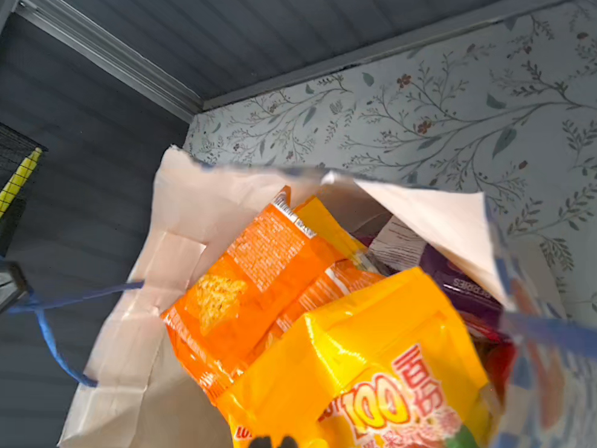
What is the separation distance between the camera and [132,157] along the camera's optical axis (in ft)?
2.644

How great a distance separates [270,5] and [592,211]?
0.460 meters

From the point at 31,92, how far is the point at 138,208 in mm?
267

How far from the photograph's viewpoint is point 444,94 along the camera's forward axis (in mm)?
473

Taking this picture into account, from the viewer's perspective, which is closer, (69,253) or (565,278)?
(565,278)

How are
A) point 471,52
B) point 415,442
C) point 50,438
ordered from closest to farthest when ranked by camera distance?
point 415,442 < point 471,52 < point 50,438

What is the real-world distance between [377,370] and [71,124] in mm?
747

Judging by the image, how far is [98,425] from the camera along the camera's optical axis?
252 mm

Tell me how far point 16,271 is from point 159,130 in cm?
69.9

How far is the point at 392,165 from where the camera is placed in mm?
489

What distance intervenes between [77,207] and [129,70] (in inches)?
10.54

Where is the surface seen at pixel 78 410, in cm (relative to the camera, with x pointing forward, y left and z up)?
(25.0, 14.0, -11.1)

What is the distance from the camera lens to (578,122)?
375mm

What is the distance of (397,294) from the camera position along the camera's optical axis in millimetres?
166

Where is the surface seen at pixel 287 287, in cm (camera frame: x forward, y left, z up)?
(20.2, 0.6, -2.9)

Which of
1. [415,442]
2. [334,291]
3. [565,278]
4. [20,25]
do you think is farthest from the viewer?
[20,25]

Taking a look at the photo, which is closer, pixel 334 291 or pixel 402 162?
pixel 334 291

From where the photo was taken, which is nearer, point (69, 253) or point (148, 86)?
point (69, 253)

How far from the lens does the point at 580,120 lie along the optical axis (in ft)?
1.229

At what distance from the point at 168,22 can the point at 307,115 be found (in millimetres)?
281

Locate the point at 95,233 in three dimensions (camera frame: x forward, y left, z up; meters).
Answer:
(0.756, 0.390, -0.017)

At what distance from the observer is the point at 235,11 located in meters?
0.606

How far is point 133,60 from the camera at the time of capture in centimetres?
77.5
